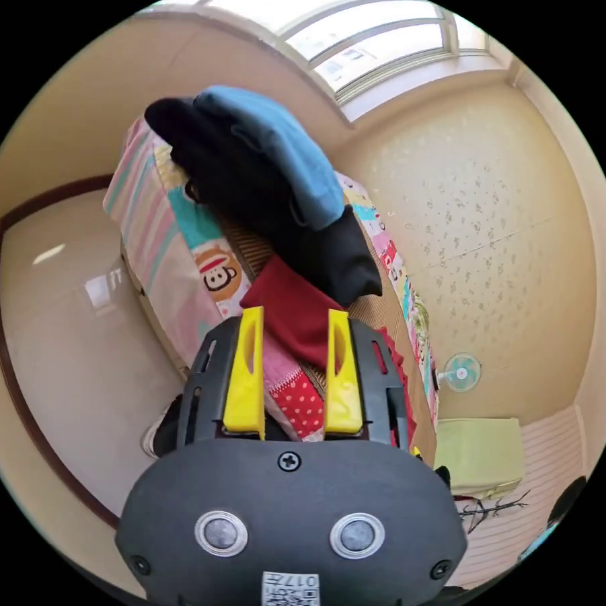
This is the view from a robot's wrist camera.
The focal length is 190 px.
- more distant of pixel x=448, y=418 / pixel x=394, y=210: pixel x=448, y=418
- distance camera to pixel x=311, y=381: 0.32m
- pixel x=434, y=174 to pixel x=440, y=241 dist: 0.60m
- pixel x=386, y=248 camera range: 1.26m
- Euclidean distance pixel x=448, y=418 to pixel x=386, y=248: 2.41m
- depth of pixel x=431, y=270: 1.51m
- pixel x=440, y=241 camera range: 1.38m
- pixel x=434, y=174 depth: 1.19m
